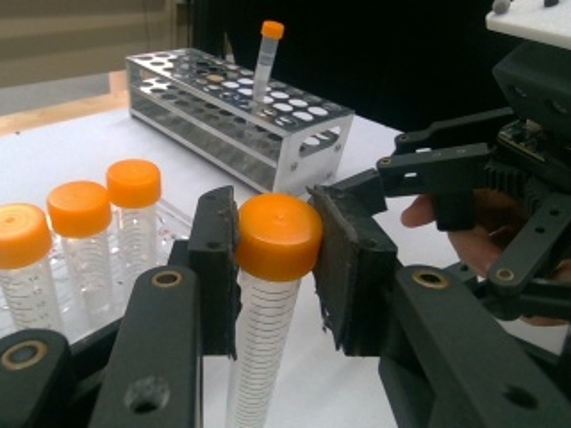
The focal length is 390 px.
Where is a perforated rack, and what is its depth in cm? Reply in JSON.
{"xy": [273, 139], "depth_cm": 33.5}
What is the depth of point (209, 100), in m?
0.37
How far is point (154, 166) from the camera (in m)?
0.15
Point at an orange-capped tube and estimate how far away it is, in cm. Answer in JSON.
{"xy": [279, 222], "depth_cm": 9.8}
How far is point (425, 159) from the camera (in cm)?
18.7
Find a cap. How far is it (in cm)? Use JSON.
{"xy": [77, 200], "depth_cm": 13.2}
